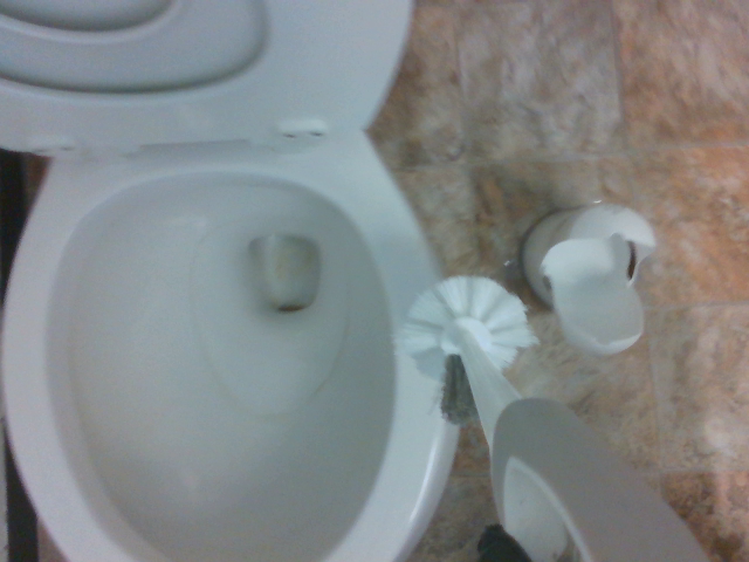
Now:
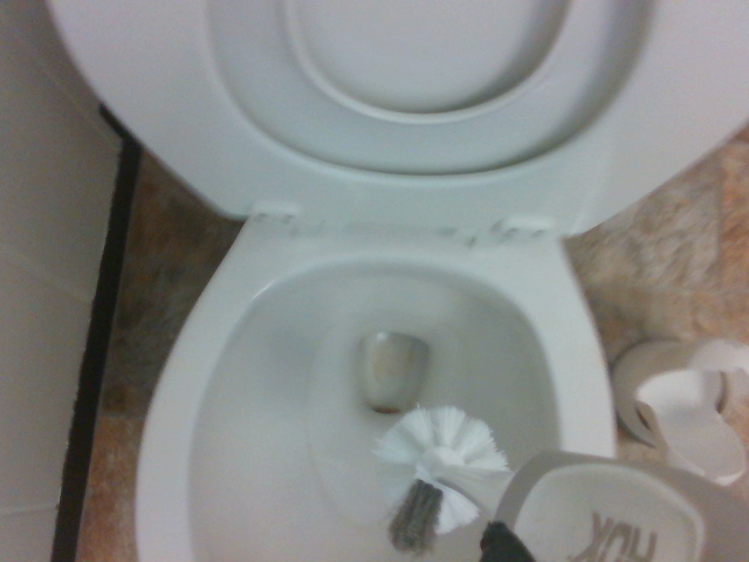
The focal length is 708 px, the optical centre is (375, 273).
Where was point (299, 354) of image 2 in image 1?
[170, 269]
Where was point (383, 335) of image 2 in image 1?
[275, 237]
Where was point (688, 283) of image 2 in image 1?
[590, 150]
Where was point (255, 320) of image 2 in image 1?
[93, 244]
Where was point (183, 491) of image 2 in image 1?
[34, 415]
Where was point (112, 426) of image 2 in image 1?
hidden
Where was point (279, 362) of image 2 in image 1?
[147, 279]
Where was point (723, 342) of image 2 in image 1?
[598, 210]
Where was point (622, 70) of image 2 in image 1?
out of view
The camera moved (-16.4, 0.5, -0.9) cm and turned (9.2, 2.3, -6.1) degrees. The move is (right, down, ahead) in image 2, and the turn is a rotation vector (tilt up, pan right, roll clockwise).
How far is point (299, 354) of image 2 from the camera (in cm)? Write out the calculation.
Match in image 1: (170, 269)
Lens distortion: small
With the camera's turn undone = (170, 269) rotated by (-9.2, -2.3, 6.1) degrees = (132, 360)
Shift in x = 132 − 299 = -167 px
Pixels from centre = 132 − 375 = -243 px
Depth = (focal length × move right − pixels from centre × move ahead) / shift = (708 × (-16.4) − (-243) × (-0.9)) / (-167) = (-11611.2 − 218.7) / (-167) = -11829.9 / (-167) = 70.8 cm
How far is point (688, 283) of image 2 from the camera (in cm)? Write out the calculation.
Match in image 1: (590, 150)
Lens distortion: small
With the camera's turn undone = (590, 150) rotated by (-9.2, -2.3, 6.1) degrees = (562, 287)
Shift in x = 562 − 688 = -126 px
Pixels from centre = 562 − 375 = 187 px
Depth = (focal length × move right − pixels from centre × move ahead) / shift = (708 × (-16.4) − 187 × (-0.9)) / (-126) = (-11611.2 − (-168.3)) / (-126) = -11442.9 / (-126) = 90.8 cm
